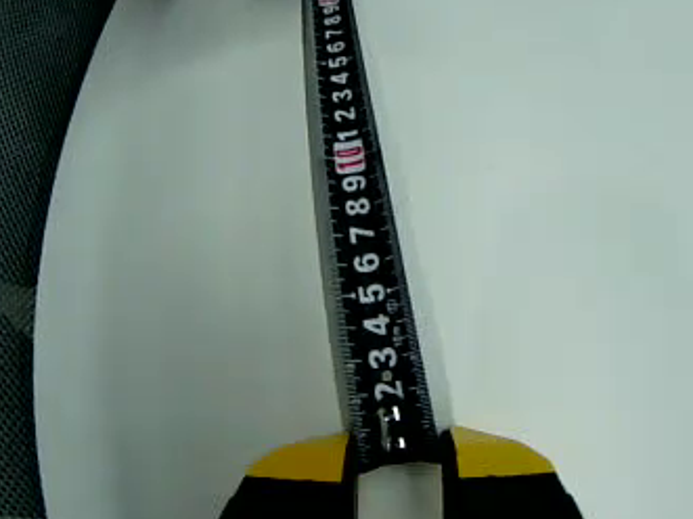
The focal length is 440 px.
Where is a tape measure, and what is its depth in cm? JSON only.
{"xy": [375, 335], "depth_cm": 12.9}
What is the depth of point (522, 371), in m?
0.136
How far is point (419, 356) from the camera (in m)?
0.126
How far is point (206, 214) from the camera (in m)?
0.163
